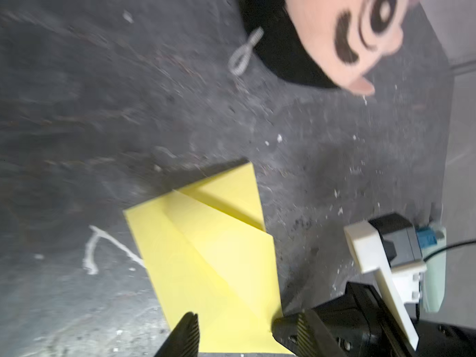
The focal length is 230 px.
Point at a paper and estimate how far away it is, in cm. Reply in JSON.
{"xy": [205, 242], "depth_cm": 16.8}
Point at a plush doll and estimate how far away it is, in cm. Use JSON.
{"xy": [319, 42], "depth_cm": 14.0}
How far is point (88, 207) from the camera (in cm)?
12.3
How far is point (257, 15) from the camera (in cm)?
15.2
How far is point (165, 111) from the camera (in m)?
0.145
